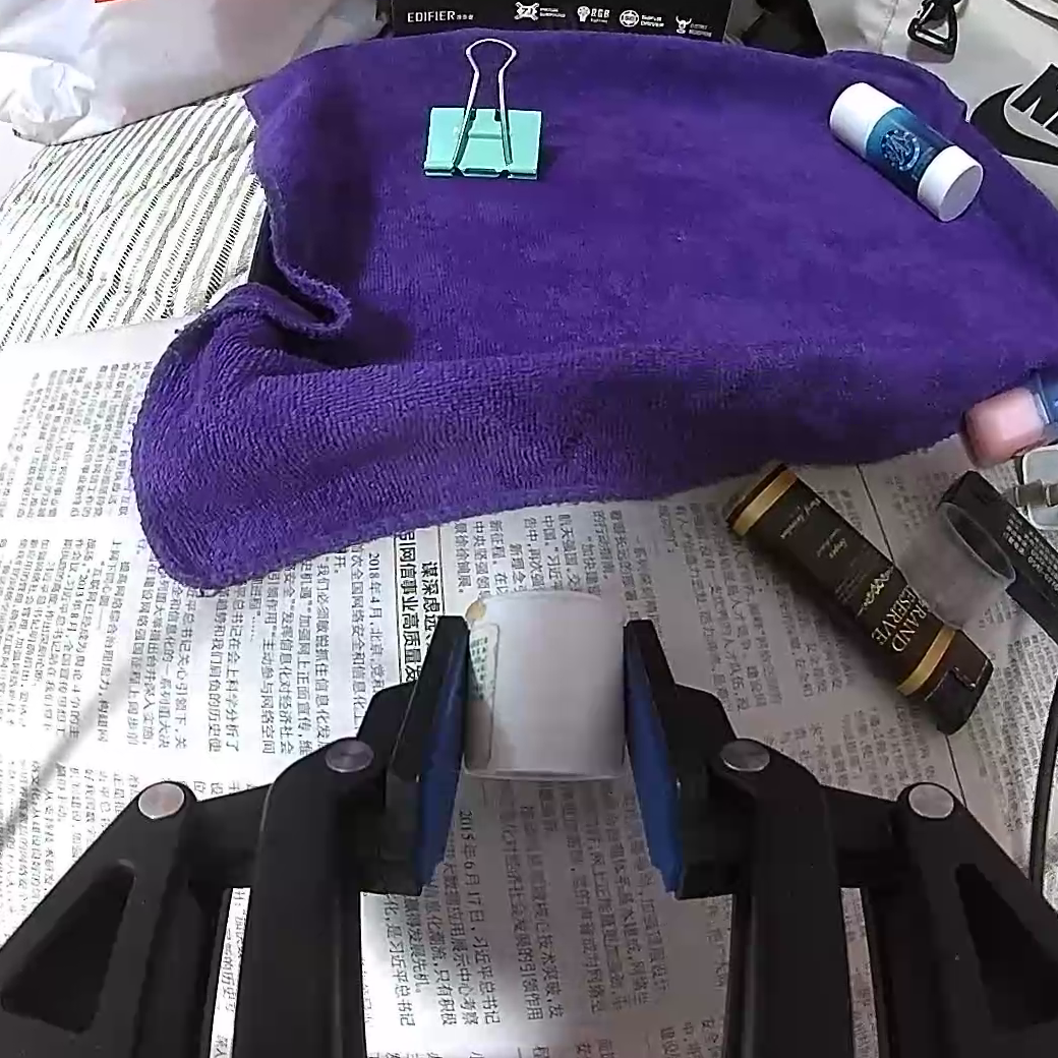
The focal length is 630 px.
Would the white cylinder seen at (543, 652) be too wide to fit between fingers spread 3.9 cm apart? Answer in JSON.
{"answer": false}
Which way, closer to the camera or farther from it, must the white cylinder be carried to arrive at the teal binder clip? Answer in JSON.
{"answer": "farther"}
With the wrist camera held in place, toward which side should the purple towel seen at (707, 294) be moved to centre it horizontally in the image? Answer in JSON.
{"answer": "left"}
